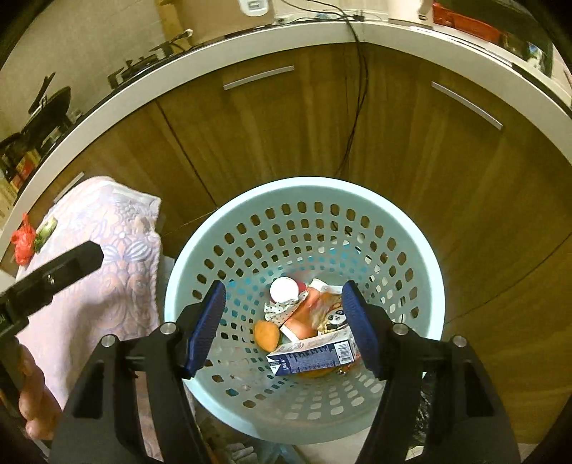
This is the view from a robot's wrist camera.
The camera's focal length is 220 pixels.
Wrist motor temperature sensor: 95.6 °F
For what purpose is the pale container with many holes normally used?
It is normally used for holding and carrying items such as laundry or household goods.
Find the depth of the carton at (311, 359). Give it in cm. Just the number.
27.3
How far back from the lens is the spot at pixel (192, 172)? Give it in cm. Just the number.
45.9
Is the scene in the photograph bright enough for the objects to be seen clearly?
Yes, it is adequately lit.
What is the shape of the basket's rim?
Round
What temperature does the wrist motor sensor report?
95.6 °F
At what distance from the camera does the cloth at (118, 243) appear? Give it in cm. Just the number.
19.5
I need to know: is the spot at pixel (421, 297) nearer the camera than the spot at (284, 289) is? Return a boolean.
True
